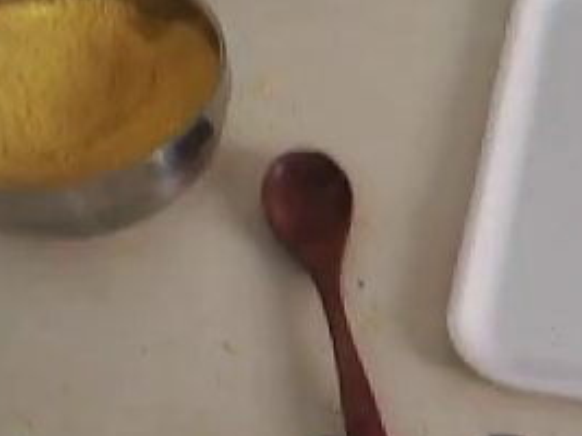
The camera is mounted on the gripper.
A string stretched from pixel (556, 160) to pixel (317, 134) would measure 11 cm.
The range from the camera to pixel (73, 267) is 48 cm.
Taking depth into account, pixel (406, 223) and pixel (73, 267) are 14 cm apart.
The camera sees pixel (406, 223) at a depth of 47 cm.
The image puts pixel (38, 271) at a depth of 48 cm.
